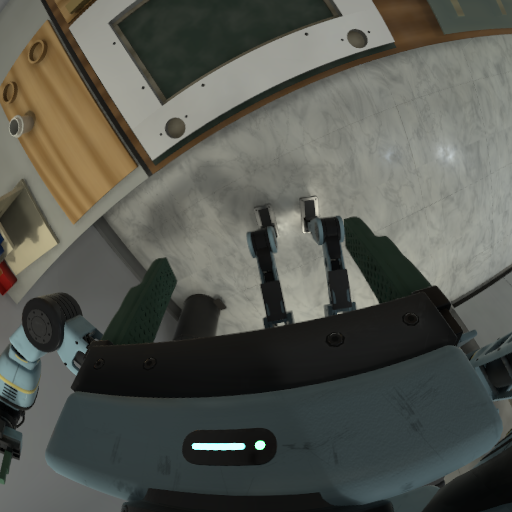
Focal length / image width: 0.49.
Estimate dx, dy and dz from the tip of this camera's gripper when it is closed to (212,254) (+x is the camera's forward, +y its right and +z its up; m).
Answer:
(1.246, -0.243, 0.006)

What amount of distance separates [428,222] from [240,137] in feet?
3.844

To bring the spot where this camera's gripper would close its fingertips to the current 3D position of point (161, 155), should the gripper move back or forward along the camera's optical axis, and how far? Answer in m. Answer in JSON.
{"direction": "forward", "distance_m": 0.243}

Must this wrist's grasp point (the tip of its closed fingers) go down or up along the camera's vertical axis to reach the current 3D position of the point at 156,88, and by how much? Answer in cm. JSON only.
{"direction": "up", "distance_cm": 27.3}

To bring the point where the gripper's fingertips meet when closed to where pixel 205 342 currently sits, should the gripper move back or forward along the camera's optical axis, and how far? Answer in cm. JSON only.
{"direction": "back", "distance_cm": 8.7}

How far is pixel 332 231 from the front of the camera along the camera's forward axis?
0.790 meters

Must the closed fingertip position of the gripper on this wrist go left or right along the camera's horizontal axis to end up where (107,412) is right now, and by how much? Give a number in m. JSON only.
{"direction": "left", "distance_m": 0.037}

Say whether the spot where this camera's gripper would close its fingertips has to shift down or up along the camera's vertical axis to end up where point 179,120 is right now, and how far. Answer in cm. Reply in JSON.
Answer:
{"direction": "up", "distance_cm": 22.0}

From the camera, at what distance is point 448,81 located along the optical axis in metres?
0.819

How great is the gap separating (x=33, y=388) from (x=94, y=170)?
0.453m

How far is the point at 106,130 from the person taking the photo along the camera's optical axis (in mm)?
360

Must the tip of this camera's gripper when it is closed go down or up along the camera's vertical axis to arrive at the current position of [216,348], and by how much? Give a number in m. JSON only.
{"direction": "down", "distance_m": 0.027}

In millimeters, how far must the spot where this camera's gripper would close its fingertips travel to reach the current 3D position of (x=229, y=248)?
1233

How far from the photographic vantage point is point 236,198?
48.23 inches

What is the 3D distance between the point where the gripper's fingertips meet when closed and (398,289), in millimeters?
90

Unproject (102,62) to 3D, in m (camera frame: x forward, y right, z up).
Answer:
(0.282, -0.260, 0.328)

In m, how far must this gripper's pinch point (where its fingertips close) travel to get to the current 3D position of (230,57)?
0.348

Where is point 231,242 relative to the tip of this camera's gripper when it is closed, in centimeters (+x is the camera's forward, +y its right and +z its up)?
(120.4, -13.2, 7.0)

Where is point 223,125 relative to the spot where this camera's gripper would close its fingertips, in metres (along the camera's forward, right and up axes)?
(0.221, -0.053, 0.211)

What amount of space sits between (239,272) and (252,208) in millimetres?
402
